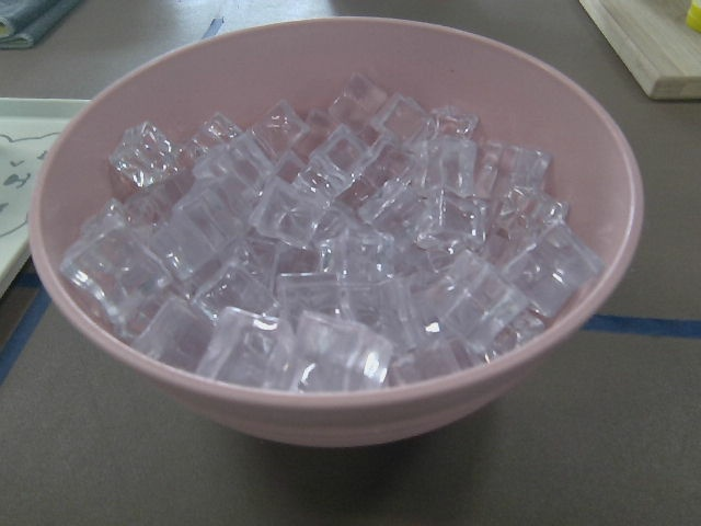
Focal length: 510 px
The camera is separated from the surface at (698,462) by 19.6 cm.
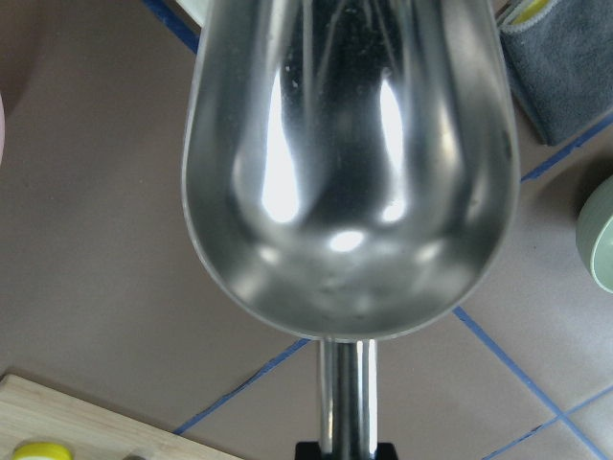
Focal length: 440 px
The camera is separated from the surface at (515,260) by 44.8 cm.
